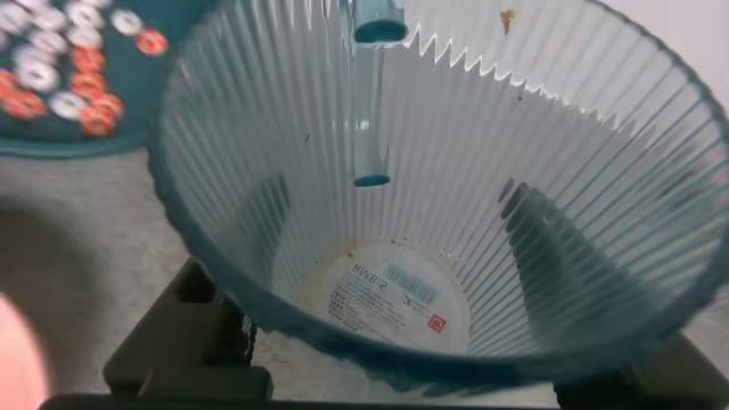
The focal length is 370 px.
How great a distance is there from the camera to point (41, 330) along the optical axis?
0.188 metres

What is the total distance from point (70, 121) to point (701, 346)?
67.4 centimetres

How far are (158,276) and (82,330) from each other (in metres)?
0.045

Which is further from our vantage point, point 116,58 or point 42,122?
point 116,58

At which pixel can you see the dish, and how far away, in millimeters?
(114,144), 209 millimeters

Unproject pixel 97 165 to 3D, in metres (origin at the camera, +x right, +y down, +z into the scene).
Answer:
(-0.157, -0.026, 0.217)

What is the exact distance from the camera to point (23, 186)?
0.200 meters

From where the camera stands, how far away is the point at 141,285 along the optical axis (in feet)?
0.698

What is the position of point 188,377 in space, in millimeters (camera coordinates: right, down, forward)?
(-29, 28, 62)

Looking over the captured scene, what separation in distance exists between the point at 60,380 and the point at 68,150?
0.120m

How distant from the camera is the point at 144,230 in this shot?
22.0 centimetres

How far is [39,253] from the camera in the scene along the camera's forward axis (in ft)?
0.642

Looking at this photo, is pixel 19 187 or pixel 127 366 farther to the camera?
pixel 19 187

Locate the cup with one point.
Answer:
(422, 216)

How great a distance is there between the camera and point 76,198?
0.209 m

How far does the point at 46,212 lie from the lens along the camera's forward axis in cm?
20.1

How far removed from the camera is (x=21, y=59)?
20.5 centimetres

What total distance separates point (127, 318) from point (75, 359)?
2.9 centimetres
